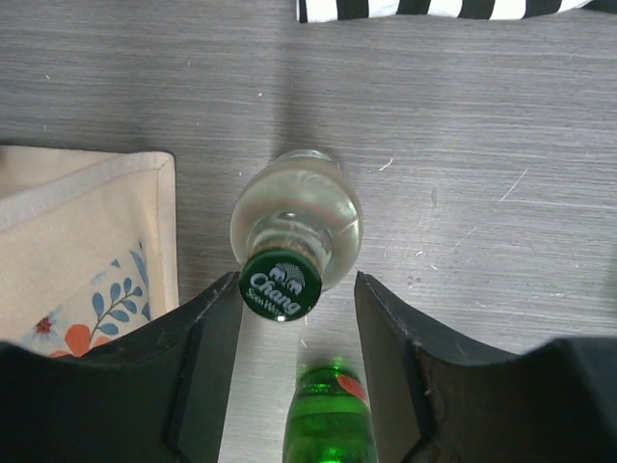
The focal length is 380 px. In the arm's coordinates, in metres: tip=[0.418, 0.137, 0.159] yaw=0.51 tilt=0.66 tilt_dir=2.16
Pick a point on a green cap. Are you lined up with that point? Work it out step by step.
Green cap: at (280, 280)
Spot straight below the gripper: (297, 281)
Error right in the image ≈ -0.004 m
Error up in the image ≈ 0.010 m
Image right, in the arm's axes = (cos(yaw), sin(yaw)) = (cos(0.51), sin(0.51)) = (0.873, 0.488)
Image up, in the arm's axes = (-sin(yaw), cos(yaw)) = (-0.488, 0.873)
Move = error right * image right + error up * image up = -0.004 * (0.873, 0.488) + 0.010 * (-0.488, 0.873) = (-0.008, 0.007) m
New position = tip + move = (0.418, 0.137) + (-0.008, 0.007) = (0.410, 0.144) m
Distance to move = sqrt((-0.008)^2 + 0.007^2) = 0.011 m
Lined up (within 0.02 m)? 0.011 < 0.02, so yes
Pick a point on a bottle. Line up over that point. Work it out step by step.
Bottle: at (296, 217)
Spot straight below the gripper: (297, 281)
Error right in the image ≈ -0.001 m
Error up in the image ≈ 0.026 m
Image right, in the arm's axes = (cos(yaw), sin(yaw)) = (cos(0.51), sin(0.51)) = (0.873, 0.488)
Image up, in the arm's axes = (-sin(yaw), cos(yaw)) = (-0.488, 0.873)
Move = error right * image right + error up * image up = -0.001 * (0.873, 0.488) + 0.026 * (-0.488, 0.873) = (-0.014, 0.022) m
New position = tip + move = (0.418, 0.137) + (-0.014, 0.022) = (0.404, 0.159) m
Distance to move = sqrt((-0.014)^2 + 0.022^2) = 0.026 m
Lined up before the move (within 0.02 m)? 0.026 >= 0.02, so no
